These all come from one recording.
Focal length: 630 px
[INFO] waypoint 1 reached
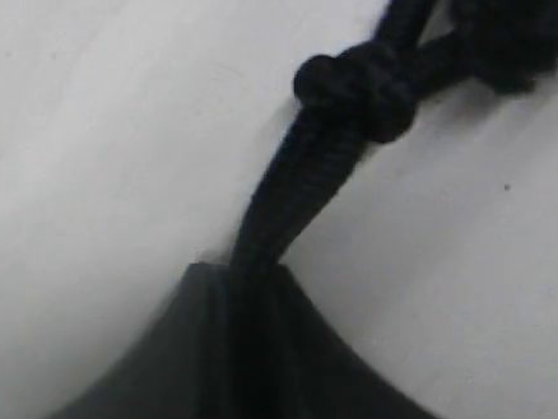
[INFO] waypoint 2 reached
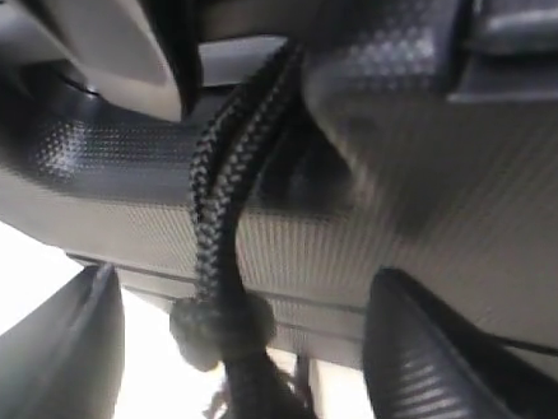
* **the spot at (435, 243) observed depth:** 0.120 meters
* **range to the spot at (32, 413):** 0.075 meters
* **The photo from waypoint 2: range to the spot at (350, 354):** 0.257 meters
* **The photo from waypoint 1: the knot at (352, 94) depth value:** 0.114 meters
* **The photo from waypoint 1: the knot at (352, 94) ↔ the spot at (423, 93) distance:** 0.016 meters
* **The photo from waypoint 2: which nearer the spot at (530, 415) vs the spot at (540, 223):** The spot at (530, 415)
